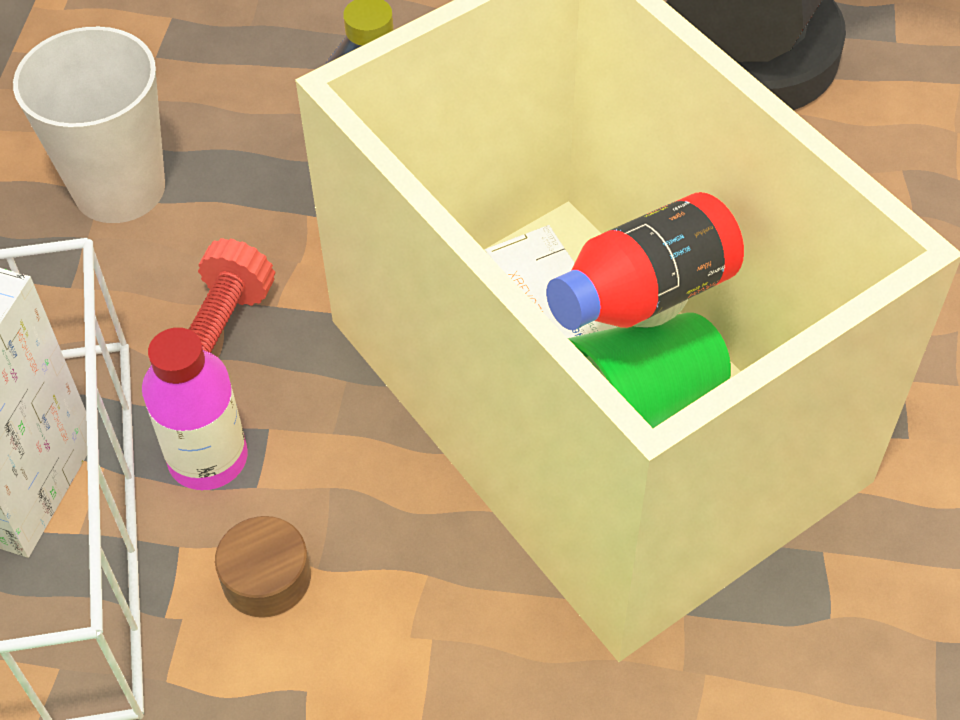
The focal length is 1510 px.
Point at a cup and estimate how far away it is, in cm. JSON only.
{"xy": [90, 89], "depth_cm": 104.0}
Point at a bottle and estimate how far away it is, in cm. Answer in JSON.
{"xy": [649, 264], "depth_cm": 80.8}
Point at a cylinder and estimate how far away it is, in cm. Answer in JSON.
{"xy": [263, 566], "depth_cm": 86.7}
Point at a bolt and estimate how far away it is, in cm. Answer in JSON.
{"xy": [229, 285], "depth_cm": 97.9}
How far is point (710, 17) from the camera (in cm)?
105.6
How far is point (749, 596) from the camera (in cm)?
88.2
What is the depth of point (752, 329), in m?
0.931
